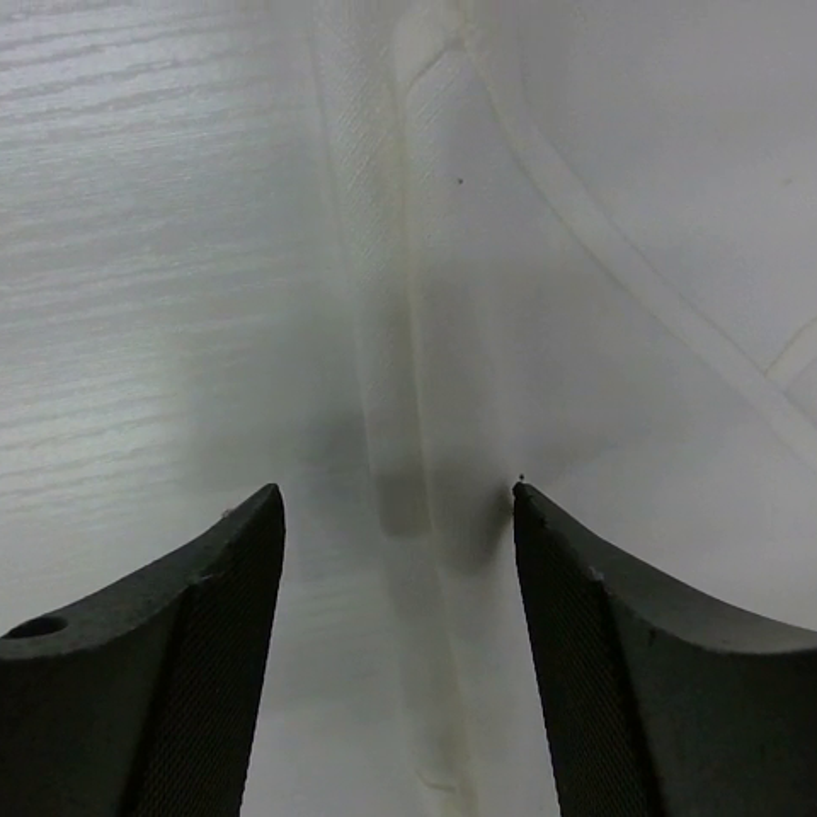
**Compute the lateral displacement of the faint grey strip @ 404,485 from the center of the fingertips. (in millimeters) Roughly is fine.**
The lateral offset of the faint grey strip @ 404,485 from the gripper fingertips is 2 millimeters right.

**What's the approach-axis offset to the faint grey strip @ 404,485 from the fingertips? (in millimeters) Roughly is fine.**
The approach-axis offset between the TCP and the faint grey strip @ 404,485 is 11 millimeters.

